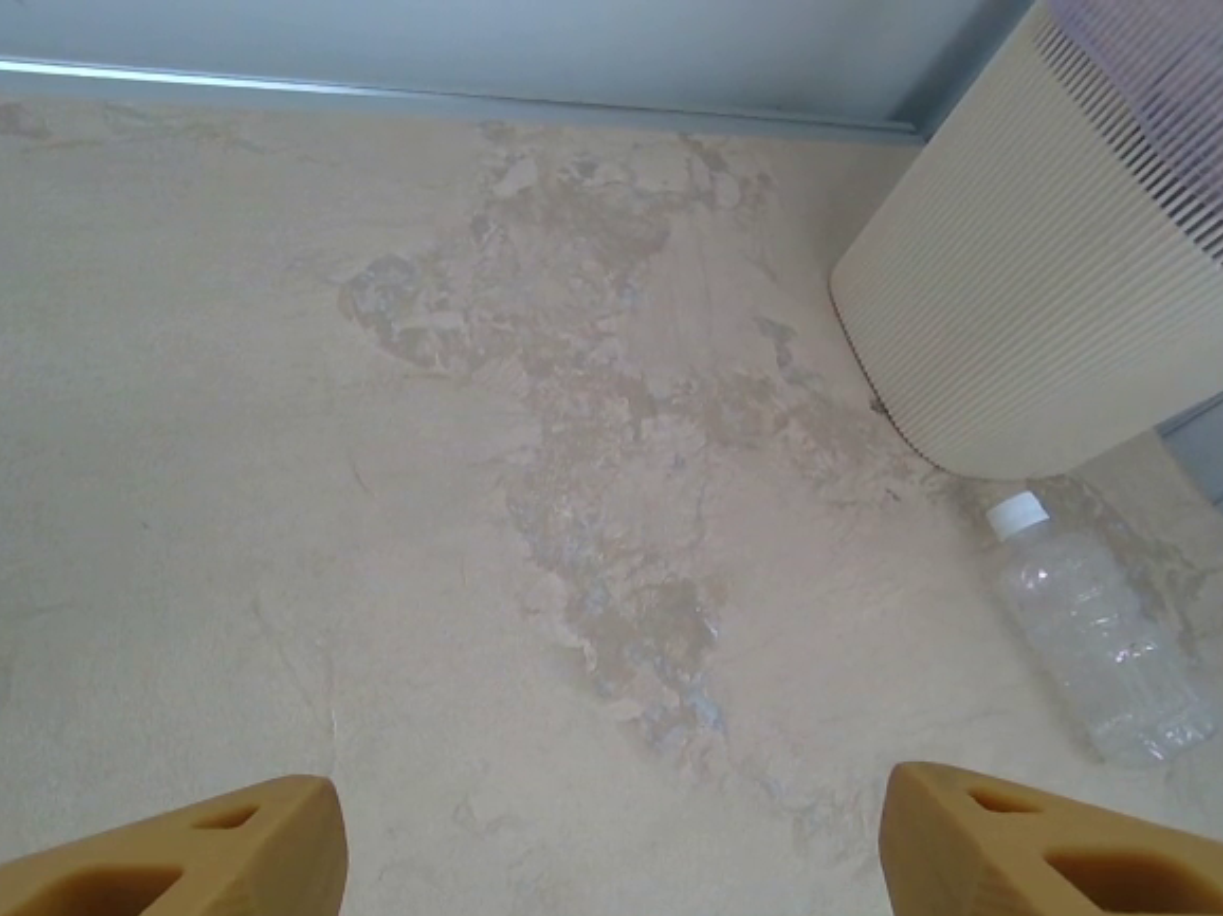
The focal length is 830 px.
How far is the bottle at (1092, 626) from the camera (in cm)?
44.2
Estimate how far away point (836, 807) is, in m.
0.39
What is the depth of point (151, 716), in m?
0.29
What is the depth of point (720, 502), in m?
0.46
